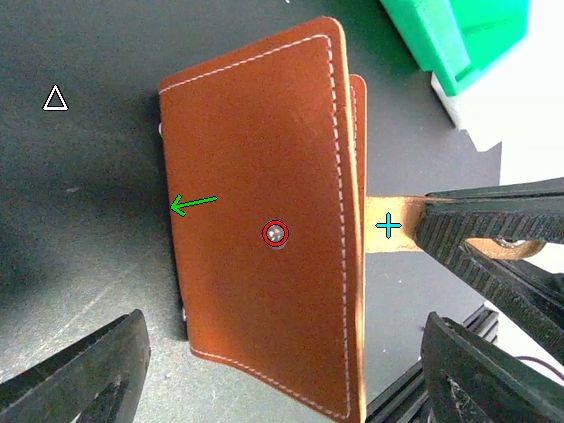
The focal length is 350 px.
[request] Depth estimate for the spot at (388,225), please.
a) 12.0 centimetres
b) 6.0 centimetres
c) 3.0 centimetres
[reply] a
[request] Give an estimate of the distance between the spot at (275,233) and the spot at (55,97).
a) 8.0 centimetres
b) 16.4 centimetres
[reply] a
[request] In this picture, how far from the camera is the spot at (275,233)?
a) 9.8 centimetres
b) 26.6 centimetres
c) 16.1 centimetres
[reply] a
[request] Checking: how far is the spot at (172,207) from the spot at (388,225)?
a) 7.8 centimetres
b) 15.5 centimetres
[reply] a
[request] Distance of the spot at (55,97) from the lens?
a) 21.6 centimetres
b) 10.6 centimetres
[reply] b
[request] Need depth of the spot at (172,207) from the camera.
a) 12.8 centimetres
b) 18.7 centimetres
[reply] a
